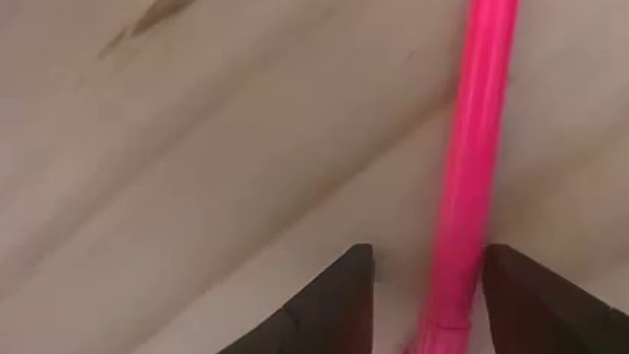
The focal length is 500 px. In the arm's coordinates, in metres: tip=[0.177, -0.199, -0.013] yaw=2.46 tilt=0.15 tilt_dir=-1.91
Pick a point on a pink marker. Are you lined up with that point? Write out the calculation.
Pink marker: at (470, 146)
Going straight down, the gripper lands at: (435, 265)
Error right in the picture ≈ 0.007 m
Error up in the picture ≈ 0.026 m
Picture right, in the arm's axes = (cos(yaw), sin(yaw)) = (cos(2.46), sin(2.46)) = (-0.777, 0.630)
Picture up, in the arm's axes = (-sin(yaw), cos(yaw)) = (-0.630, -0.777)
Move = error right × picture right + error up × picture up = 0.007 × (-0.777, 0.630) + 0.026 × (-0.630, -0.777) = (-0.022, -0.016) m
Target = tip + move = (0.177, -0.199) + (-0.022, -0.016) = (0.155, -0.215) m
Length of the move = √((-0.022)² + (-0.016)²) = 0.027 m
Lined up (within 0.02 m)? 0.027 ≥ 0.02, so no
